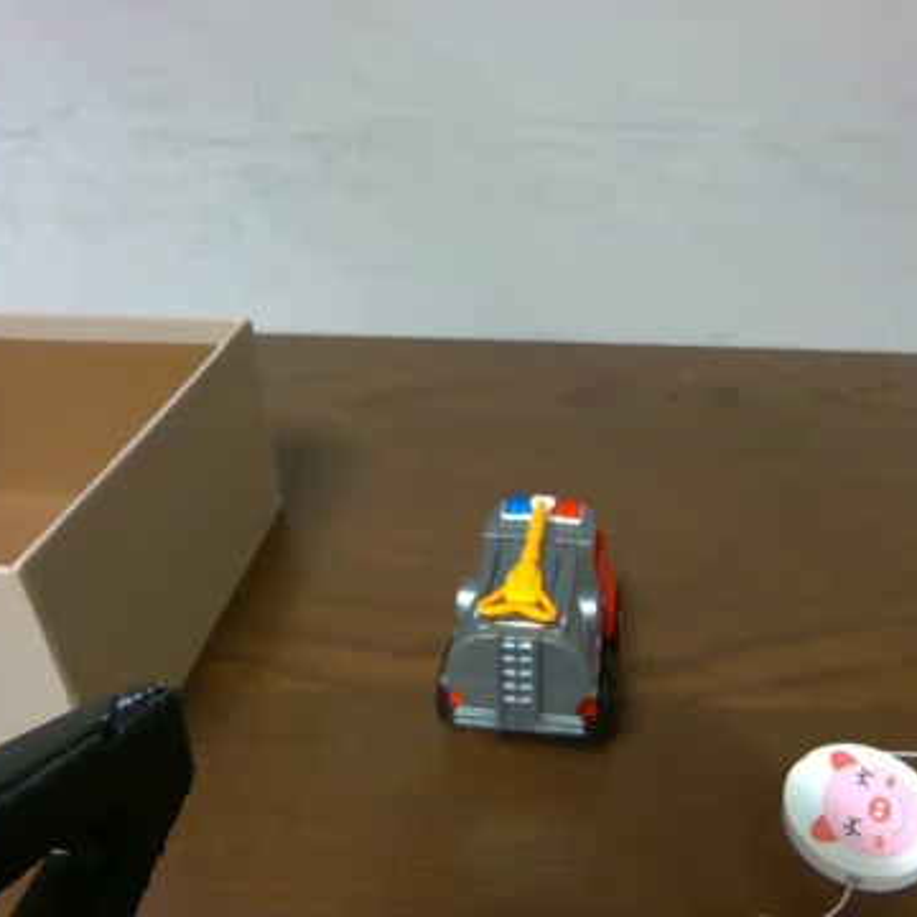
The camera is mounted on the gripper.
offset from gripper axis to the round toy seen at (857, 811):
91 millimetres right, 141 millimetres down
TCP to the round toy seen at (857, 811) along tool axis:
120 millimetres
